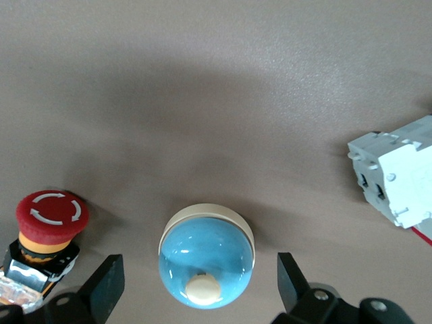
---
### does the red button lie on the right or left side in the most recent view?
left

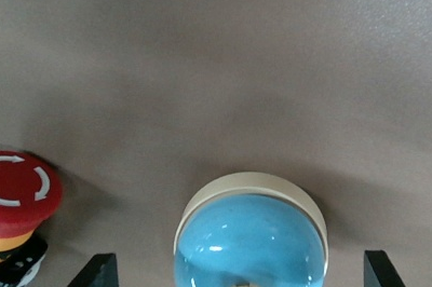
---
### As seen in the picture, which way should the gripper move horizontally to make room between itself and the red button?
right

